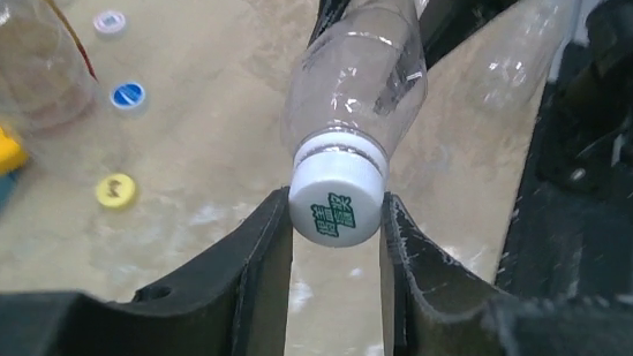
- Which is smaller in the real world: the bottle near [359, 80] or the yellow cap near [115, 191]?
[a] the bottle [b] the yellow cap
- [b]
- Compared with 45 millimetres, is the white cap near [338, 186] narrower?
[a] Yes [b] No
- [a]
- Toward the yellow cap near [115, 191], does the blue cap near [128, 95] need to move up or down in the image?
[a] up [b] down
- [b]
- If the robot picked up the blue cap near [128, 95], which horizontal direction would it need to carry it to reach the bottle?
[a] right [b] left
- [a]
